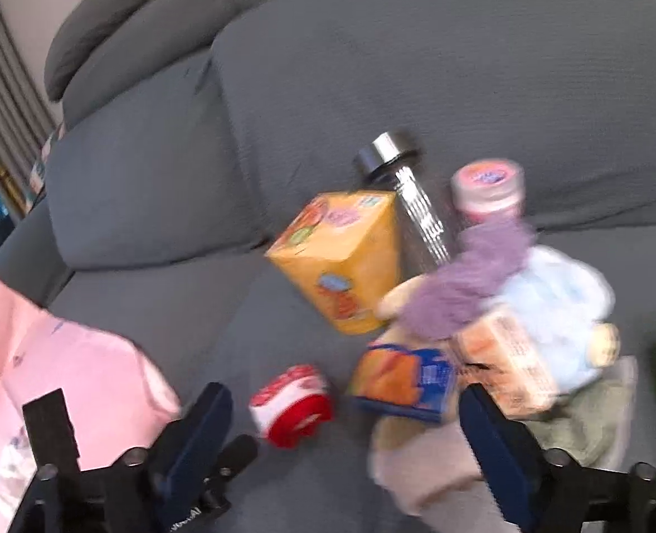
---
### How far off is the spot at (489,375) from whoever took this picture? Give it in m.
0.198m

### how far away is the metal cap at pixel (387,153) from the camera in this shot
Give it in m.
0.336m

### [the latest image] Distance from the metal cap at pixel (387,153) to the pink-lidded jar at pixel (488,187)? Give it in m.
0.107m

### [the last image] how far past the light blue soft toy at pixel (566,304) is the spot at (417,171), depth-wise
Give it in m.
0.143m

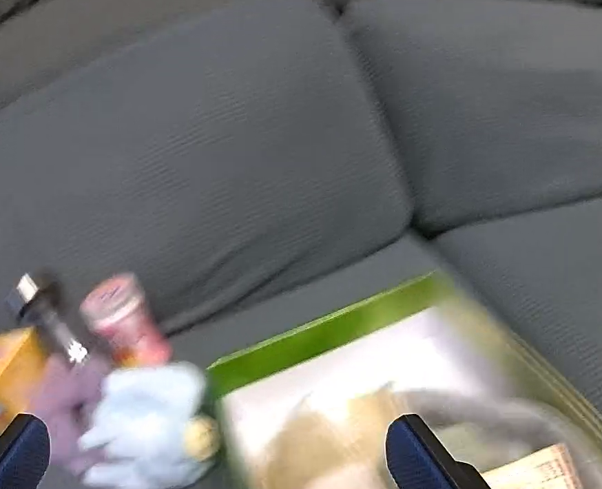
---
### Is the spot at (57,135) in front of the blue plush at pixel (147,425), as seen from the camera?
no

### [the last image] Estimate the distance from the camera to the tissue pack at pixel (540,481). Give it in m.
0.160m

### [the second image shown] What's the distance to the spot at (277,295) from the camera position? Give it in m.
0.509m

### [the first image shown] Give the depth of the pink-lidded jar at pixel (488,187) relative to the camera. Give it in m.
0.298m

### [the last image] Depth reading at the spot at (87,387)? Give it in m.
0.343m

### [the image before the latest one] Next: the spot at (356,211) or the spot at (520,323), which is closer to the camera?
the spot at (520,323)

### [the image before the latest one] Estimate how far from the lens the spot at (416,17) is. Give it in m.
0.289m

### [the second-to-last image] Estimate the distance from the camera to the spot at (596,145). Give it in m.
0.258m

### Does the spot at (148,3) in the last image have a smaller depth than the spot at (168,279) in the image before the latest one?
yes

